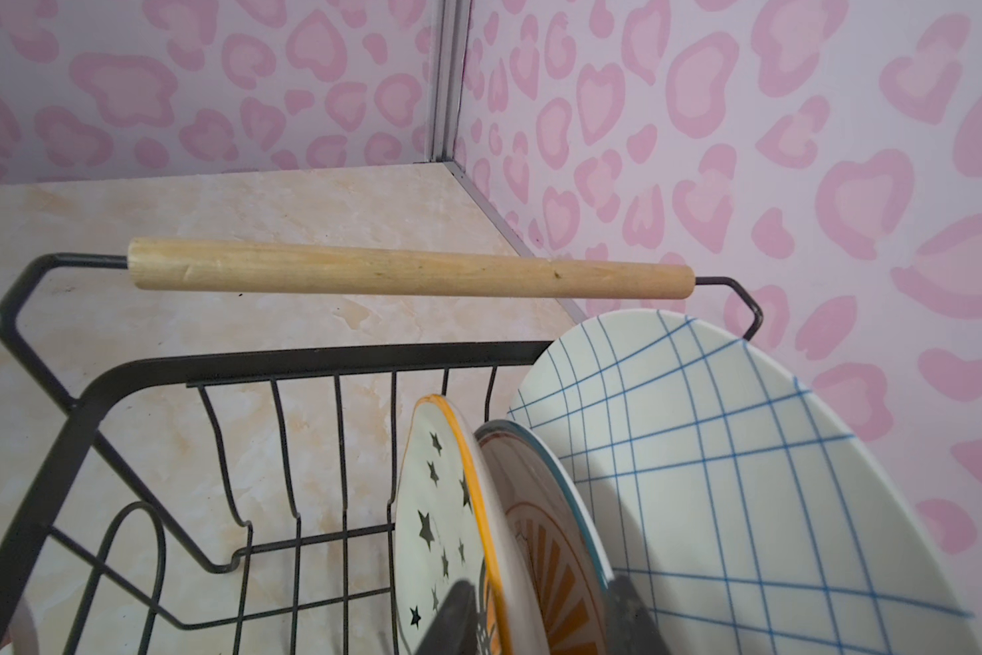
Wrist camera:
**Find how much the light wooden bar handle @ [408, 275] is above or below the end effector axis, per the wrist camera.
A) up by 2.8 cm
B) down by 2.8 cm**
A)

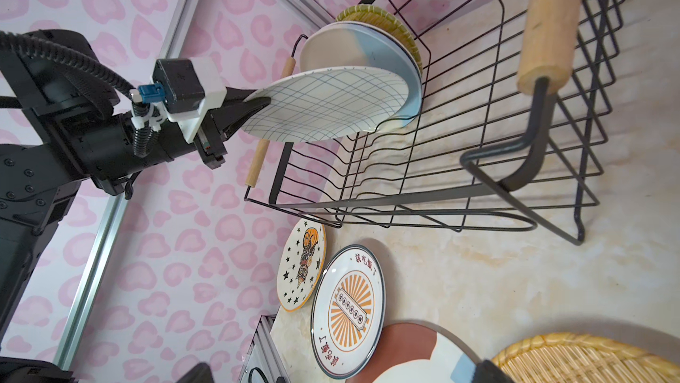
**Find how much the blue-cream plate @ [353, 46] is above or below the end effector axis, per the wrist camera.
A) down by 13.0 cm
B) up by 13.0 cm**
B)

